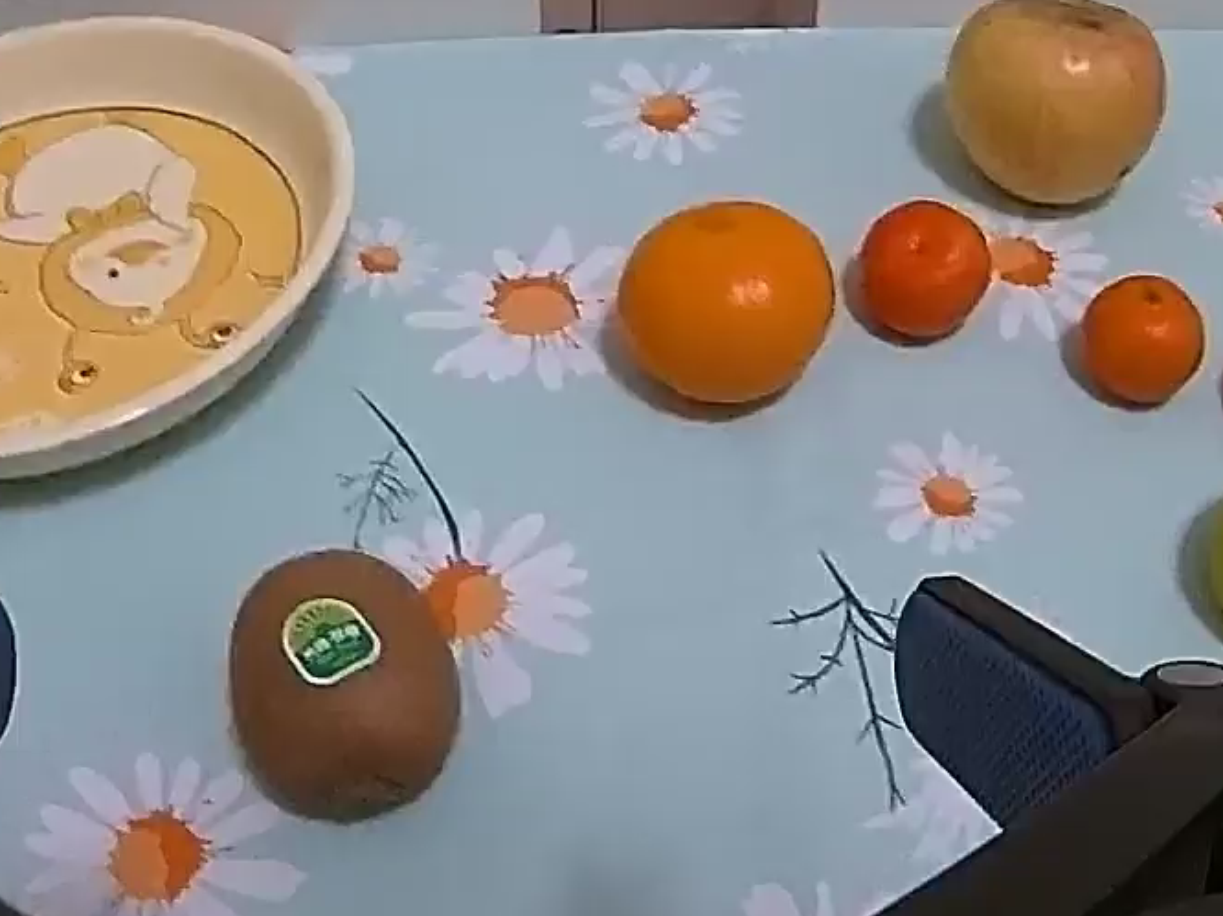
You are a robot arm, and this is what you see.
To slide the orange at (722,300) horizontally in the image until it touches the kiwi, which way does the orange at (722,300) move, right or left?
Options: right | left
left
Would the claim 'the kiwi sits to the left of the orange at (722,300) from the camera's view' be a mistake?
Options: yes | no
no
